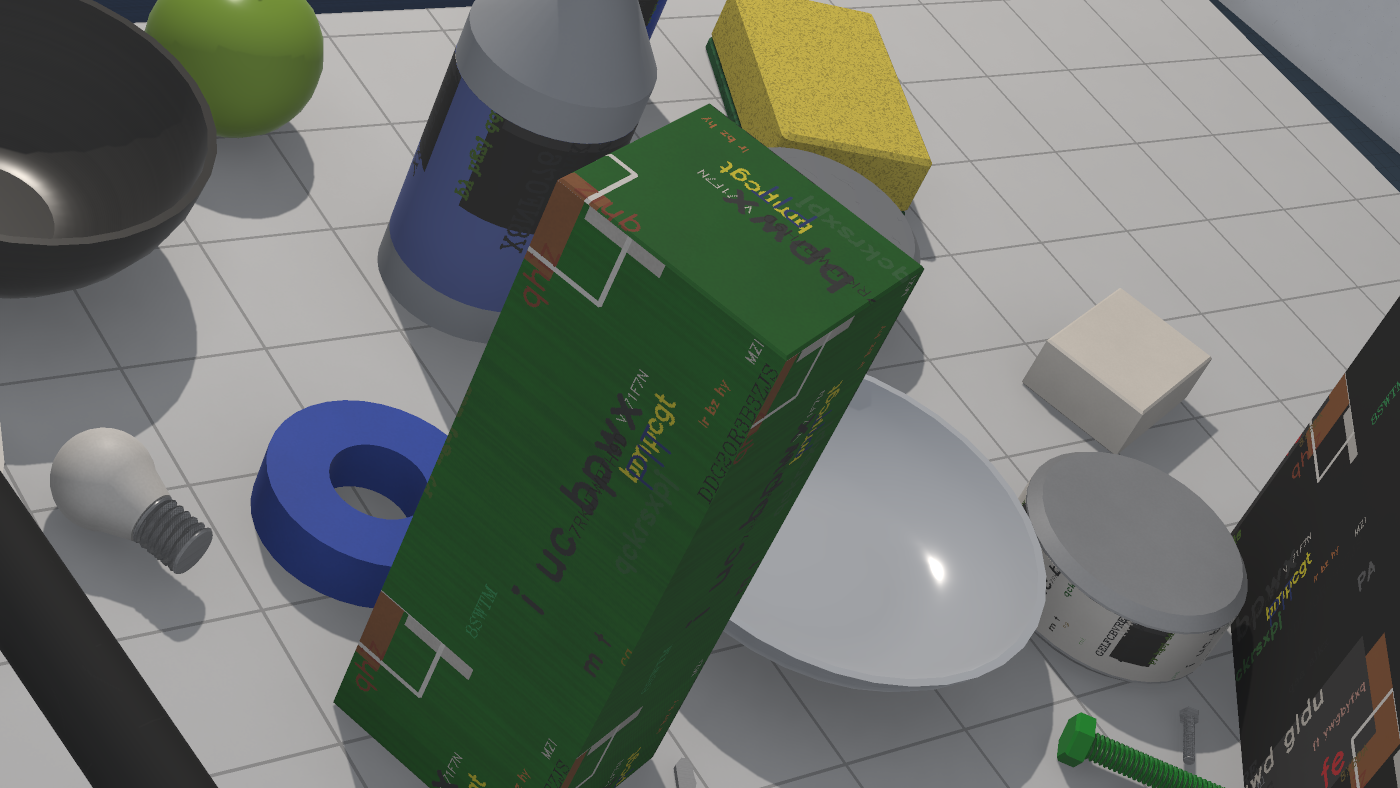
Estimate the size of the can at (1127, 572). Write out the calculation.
True size: about 8.2 cm
Opposite edges: (1019, 500), (1221, 635)
Size in pixels = sqrt((1221 - 1019)^2 + (635 - 500)^2) = 243 px
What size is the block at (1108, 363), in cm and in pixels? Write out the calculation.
True size: about 5.2 cm
Opposite edges: (1064, 328), (1169, 411)
Size in pixels = sqrt((1169 - 1064)^2 + (411 - 328)^2) = 134 px
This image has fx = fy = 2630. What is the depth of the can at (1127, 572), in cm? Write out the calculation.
Depth = focal length * true size / size in pixels = 2630 * 8.2 / 243 = 88.7 cm
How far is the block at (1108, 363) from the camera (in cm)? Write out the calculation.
Depth = focal length * true size / size in pixels = 2630 * 5.2 / 134 = 102.1 cm
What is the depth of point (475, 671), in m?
0.72
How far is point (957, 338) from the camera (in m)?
1.02
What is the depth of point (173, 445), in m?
0.82
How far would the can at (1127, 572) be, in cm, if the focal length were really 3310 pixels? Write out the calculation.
Depth = focal length * true size / size in pixels = 3310 * 8.2 / 243 = 111.7 cm
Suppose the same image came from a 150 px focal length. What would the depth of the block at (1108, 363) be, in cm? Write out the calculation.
Depth = focal length * true size / size in pixels = 150 * 5.2 / 134 = 5.8 cm
